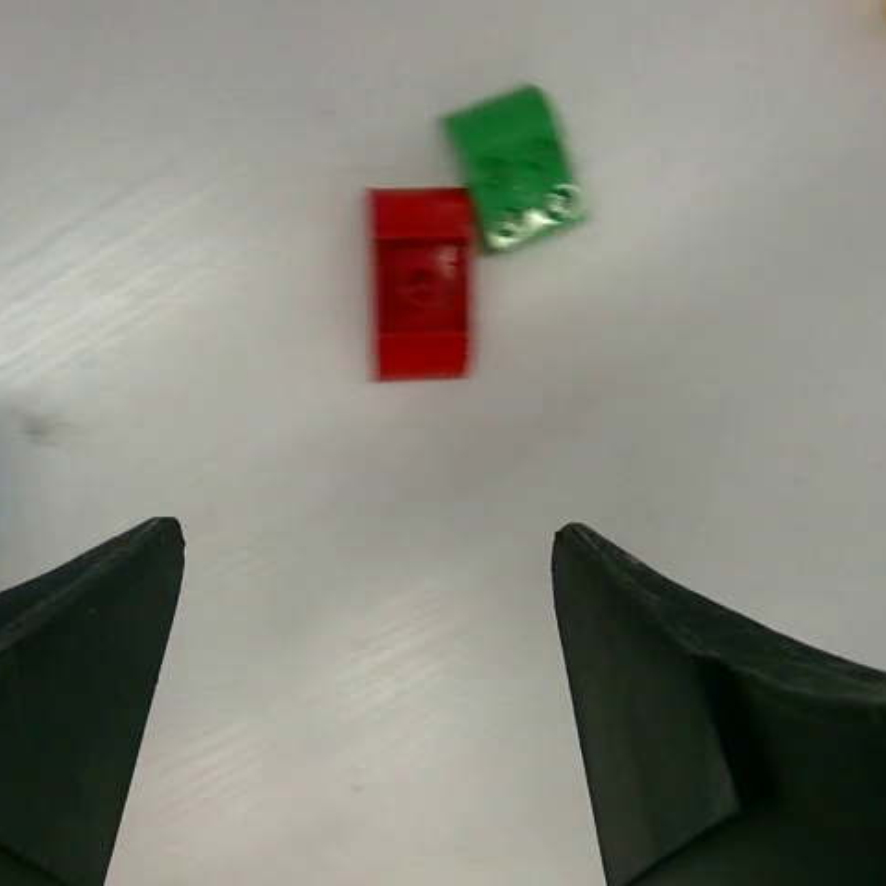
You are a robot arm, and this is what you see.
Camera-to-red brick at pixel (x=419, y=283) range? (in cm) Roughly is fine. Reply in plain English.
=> I'd say 22 cm.
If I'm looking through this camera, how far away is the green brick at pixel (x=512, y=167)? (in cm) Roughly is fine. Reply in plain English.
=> I'd estimate 22 cm.
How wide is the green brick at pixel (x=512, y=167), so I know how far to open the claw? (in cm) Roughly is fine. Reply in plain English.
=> I'd estimate 3 cm.
